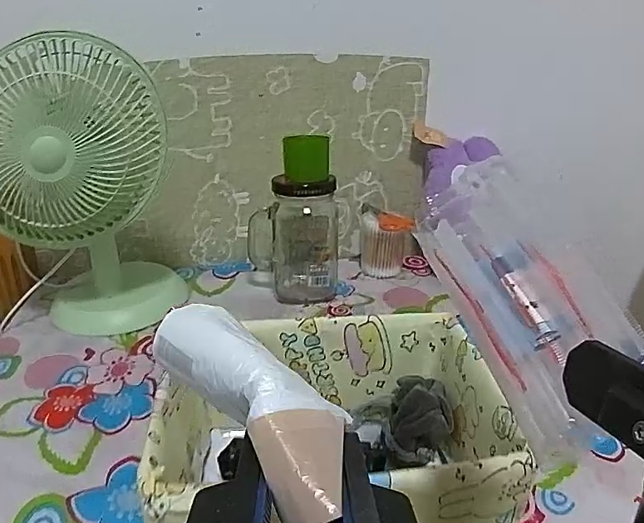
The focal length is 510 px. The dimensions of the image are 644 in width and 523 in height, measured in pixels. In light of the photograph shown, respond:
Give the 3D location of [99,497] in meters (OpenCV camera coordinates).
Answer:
(-0.153, 0.160, 0.300)

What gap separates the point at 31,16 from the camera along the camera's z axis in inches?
21.07

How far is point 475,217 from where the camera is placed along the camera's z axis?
0.17 meters

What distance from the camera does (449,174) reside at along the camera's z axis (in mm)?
628

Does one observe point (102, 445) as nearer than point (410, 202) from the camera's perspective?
Yes

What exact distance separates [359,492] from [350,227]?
626 millimetres

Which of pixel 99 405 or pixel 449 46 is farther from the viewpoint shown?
pixel 449 46

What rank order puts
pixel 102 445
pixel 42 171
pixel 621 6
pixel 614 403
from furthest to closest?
pixel 621 6 > pixel 42 171 > pixel 102 445 > pixel 614 403

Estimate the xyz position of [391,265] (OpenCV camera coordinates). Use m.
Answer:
(0.090, 0.004, 0.656)

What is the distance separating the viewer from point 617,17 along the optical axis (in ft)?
2.11

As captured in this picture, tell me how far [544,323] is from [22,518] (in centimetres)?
33.8

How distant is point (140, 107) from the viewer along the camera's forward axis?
0.42 m

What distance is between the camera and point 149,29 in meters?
0.57

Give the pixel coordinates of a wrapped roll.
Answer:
(245, 388)

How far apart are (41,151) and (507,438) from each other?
41.6 centimetres

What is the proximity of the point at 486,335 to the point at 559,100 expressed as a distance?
66.4 centimetres

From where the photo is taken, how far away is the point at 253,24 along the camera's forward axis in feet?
1.95

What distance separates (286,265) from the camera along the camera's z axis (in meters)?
0.57
